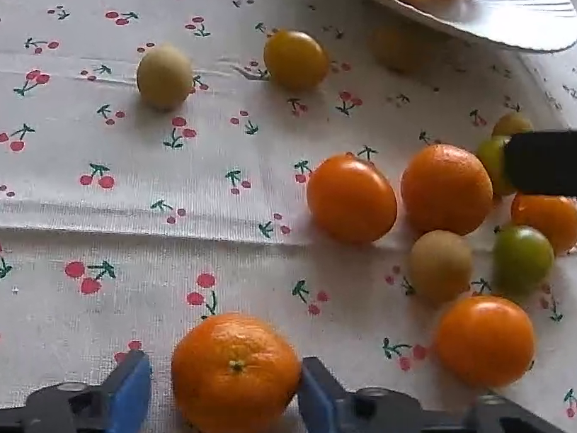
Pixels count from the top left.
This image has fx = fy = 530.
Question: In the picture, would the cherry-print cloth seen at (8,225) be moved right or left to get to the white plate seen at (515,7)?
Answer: Right

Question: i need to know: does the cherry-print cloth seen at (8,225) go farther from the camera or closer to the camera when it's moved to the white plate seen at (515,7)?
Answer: Farther

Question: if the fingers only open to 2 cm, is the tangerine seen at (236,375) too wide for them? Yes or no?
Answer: Yes

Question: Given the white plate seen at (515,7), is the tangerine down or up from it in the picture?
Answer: Down

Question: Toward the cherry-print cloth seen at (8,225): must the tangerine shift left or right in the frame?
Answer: Left

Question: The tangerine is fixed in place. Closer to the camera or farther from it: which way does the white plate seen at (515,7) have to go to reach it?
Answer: Closer

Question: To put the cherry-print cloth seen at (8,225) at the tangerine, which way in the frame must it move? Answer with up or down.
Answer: Down

